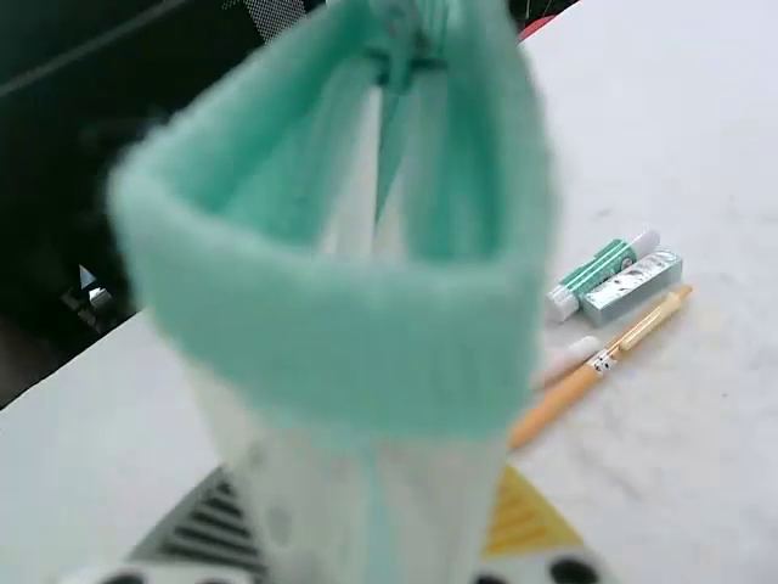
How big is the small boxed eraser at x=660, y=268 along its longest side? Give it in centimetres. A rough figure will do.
about 6 cm
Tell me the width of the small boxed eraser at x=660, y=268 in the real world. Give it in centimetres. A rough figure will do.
about 2 cm
